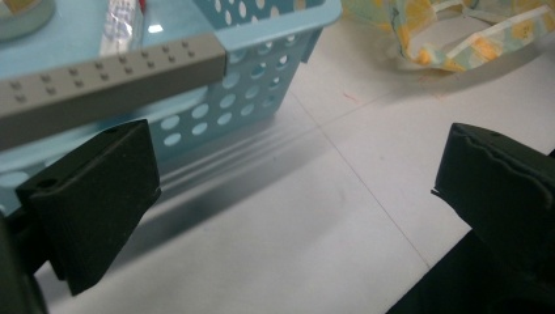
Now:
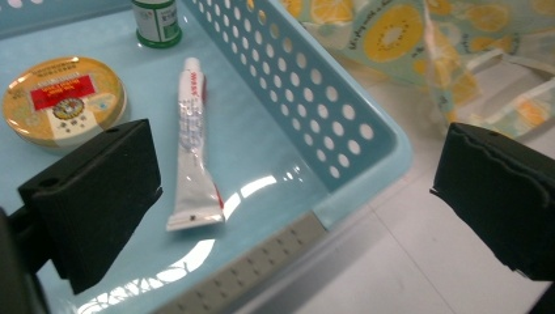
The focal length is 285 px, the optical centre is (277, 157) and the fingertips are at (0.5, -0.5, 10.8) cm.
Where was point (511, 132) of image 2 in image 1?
[465, 66]
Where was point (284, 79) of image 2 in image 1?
out of view
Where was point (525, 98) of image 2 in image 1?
[480, 36]
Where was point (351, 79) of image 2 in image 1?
out of view
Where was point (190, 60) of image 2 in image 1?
out of view
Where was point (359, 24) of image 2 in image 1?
out of view
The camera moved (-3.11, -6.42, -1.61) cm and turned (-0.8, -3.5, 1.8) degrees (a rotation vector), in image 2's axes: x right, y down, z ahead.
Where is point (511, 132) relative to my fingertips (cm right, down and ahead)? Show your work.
In image 1: (465, 66)
Lens distortion: small
Without the rotation = (465, 66) rotated by (0.8, 3.5, -1.8) degrees = (489, 51)
Shift in y = 51 − 132 = -81 px
Pixels from centre = 51 − 157 = -106 px
Depth = (focal length × move down − pixels from centre × move ahead) / shift = (285 × (-6.42) − (-106) × (-1.61)) / (-81) = (-1829.7 − 170.66) / (-81) = -2000.36 / (-81) = 24.7 cm
Right of the camera ≈ 20.5 cm
Down from the camera ≈ -2.1 cm
Offset = (right, down, depth) − fingertips = (20.5, -2.1, 24.7) − (0.5, -0.5, 10.8) = (20.0, -1.6, 13.9) cm
Between the fingers? no
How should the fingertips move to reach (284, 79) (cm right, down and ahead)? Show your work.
In image 1: out of view, so can't triangulate
Depth by eye ≈ 19.5 cm
Right of the camera = (x − centre x) × depth / focal length = (284 − 277) × 19.5 / 285 = 0.5 cm
Down from the camera = (y − centre y) × depth / focal length = (79 − 157) × 19.5 / 285 = -5.3 cm
Offset = (right, down, depth) − fingertips = (0.5, -5.3, 19.5) − (0.5, -0.5, 10.8) = (0.0, -4.8, 8.7) cm
Between the fingers? no
